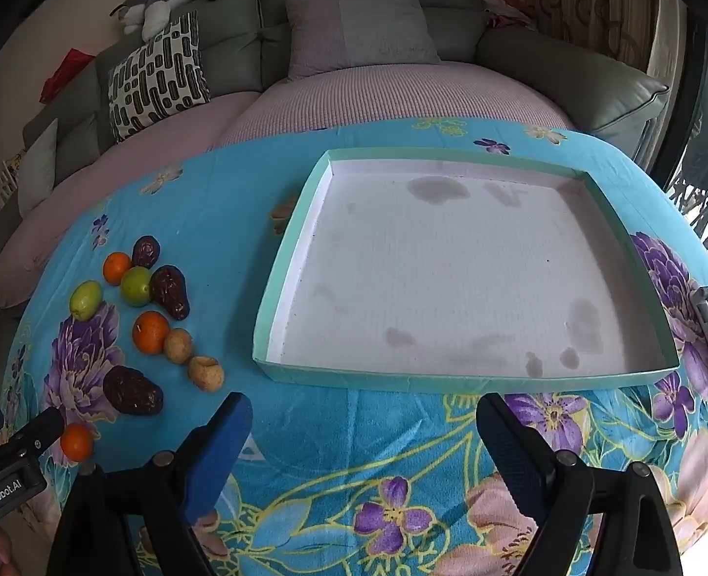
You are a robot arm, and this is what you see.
Find the depth of the teal tray at (x=276, y=291). [millimetres]
Answer: Roughly 194 millimeters from the viewpoint.
Find the depth of the spot at (x=160, y=153). [millimetres]
Answer: Roughly 522 millimeters from the viewpoint.
Find the depth of the spot at (x=326, y=385). [millimetres]
Answer: Roughly 170 millimeters from the viewpoint.
Find the depth of the spot at (x=429, y=202). [millimetres]
Answer: Roughly 265 millimeters from the viewpoint.
Find the depth of the spot at (x=368, y=299). [millimetres]
Answer: Roughly 208 millimeters from the viewpoint.
Find the depth of the spot at (x=262, y=285). [millimetres]
Answer: Roughly 231 millimeters from the viewpoint.
